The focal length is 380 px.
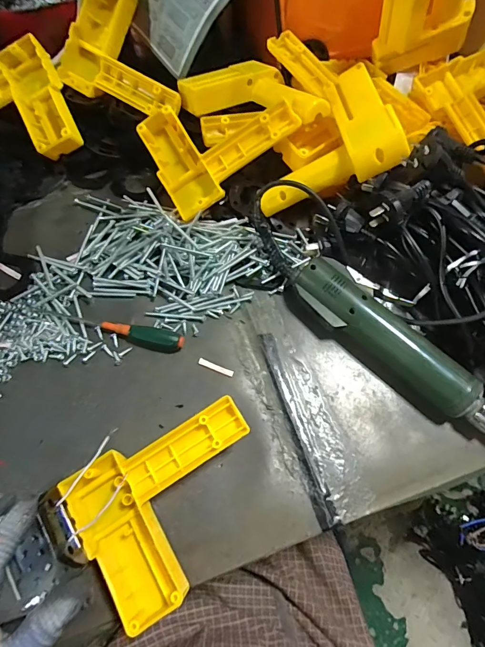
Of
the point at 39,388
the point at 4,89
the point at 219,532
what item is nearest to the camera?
the point at 219,532

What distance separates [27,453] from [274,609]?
0.956 ft

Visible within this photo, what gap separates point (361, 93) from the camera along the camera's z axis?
0.361 m

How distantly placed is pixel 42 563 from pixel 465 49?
724mm

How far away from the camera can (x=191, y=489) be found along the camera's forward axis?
312 millimetres

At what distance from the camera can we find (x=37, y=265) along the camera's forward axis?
0.383 m

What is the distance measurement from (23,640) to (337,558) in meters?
0.344

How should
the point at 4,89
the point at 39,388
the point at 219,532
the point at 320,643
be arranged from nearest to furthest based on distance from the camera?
the point at 219,532 → the point at 39,388 → the point at 320,643 → the point at 4,89

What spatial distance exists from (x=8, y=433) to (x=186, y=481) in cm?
15.7

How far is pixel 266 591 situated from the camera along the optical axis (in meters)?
0.403

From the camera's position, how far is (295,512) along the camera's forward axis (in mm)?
306

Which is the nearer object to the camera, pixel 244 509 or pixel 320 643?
pixel 244 509

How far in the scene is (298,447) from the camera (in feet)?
1.073

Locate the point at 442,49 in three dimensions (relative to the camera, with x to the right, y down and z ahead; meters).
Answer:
(0.256, -0.351, 0.488)

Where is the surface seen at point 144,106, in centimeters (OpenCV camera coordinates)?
(-11.1, -24.4, 42.8)

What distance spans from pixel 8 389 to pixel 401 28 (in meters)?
0.561

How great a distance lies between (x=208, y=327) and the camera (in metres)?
0.369

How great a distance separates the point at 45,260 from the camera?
1.256 ft

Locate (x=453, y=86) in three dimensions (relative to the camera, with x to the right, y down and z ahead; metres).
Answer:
(0.255, -0.285, 0.460)

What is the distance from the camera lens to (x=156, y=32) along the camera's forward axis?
1.404ft

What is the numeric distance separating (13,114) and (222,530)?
0.474m

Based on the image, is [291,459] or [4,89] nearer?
[291,459]

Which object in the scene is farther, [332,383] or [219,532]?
[332,383]
